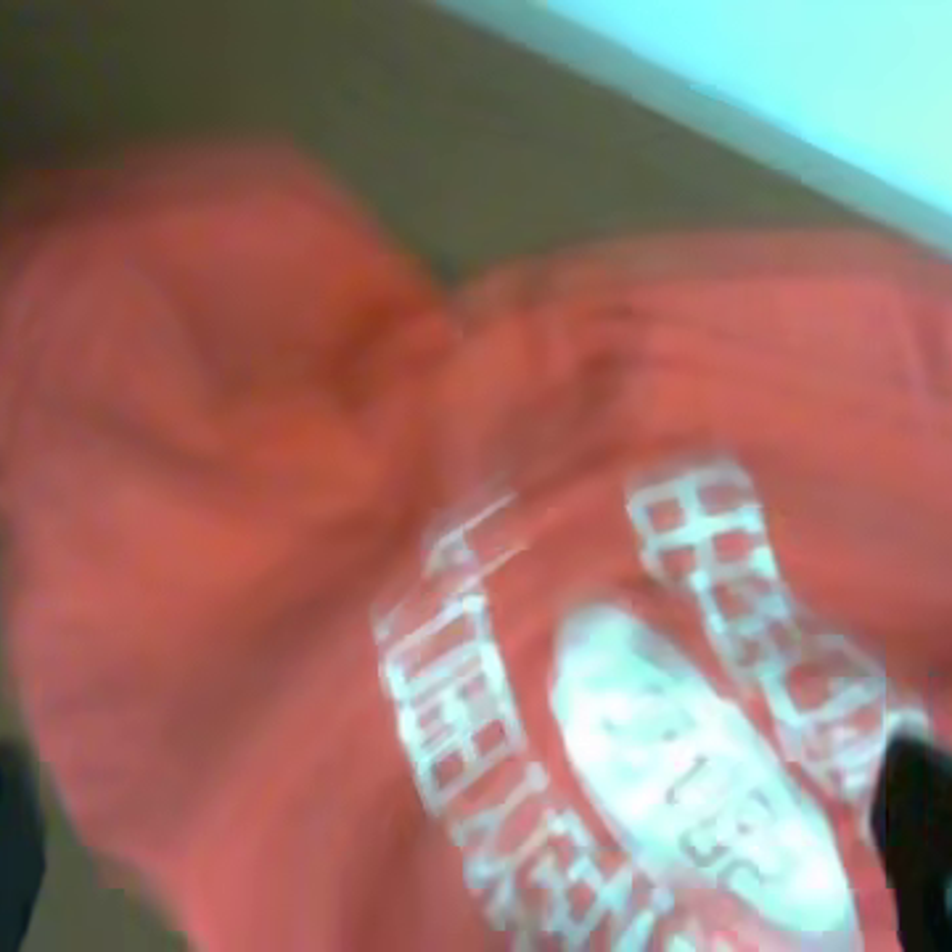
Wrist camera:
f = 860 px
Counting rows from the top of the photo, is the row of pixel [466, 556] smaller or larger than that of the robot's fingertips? smaller
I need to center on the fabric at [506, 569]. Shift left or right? right
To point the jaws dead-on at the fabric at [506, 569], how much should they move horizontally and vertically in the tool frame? 1.4 cm right, 9.1 cm down
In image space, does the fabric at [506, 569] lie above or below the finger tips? above
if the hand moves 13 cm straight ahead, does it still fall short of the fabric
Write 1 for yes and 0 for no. 1
